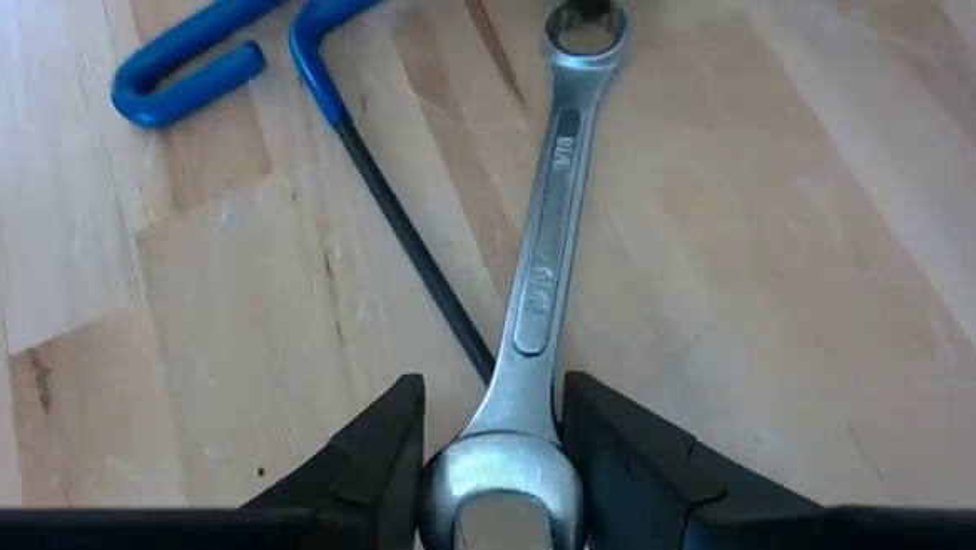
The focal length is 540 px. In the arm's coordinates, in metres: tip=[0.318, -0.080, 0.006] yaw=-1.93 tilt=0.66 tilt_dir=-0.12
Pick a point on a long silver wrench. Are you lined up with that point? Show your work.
Long silver wrench: at (542, 286)
Spot straight below the gripper: (503, 399)
Offset right in the picture ≈ 0.009 m
Offset up in the picture ≈ 0.026 m
Picture right, in the arm's axes = (cos(yaw), sin(yaw)) = (cos(-1.93), sin(-1.93)) = (-0.352, -0.936)
Picture up, in the arm's axes = (-sin(yaw), cos(yaw)) = (0.936, -0.352)
Move = offset right × picture right + offset up × picture up = 0.009 × (-0.352, -0.936) + 0.026 × (0.936, -0.352) = (0.021, -0.018) m
Goal = tip + move = (0.318, -0.080) + (0.021, -0.018) = (0.339, -0.098) m
Length of the move = √(0.021² + (-0.018)²) = 0.028 m
Lined up (within 0.02 m)? 0.028 ≥ 0.02, so no
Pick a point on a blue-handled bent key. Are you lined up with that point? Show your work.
Blue-handled bent key: at (189, 82)
Spot straight below the gripper: (503, 399)
Offset right in the picture ≈ -0.088 m
Offset up in the picture ≈ 0.092 m
Picture right, in the arm's axes = (cos(yaw), sin(yaw)) = (cos(-1.93), sin(-1.93)) = (-0.352, -0.936)
Picture up, in the arm's axes = (-sin(yaw), cos(yaw)) = (0.936, -0.352)
Move = offset right × picture right + offset up × picture up = -0.088 × (-0.352, -0.936) + 0.092 × (0.936, -0.352) = (0.117, 0.050) m
Goal = tip + move = (0.318, -0.080) + (0.117, 0.050) = (0.435, -0.030) m
Length of the move = √(0.117² + 0.050²) = 0.127 m
Lined up (within 0.02 m)? 0.127 ≥ 0.02, so no
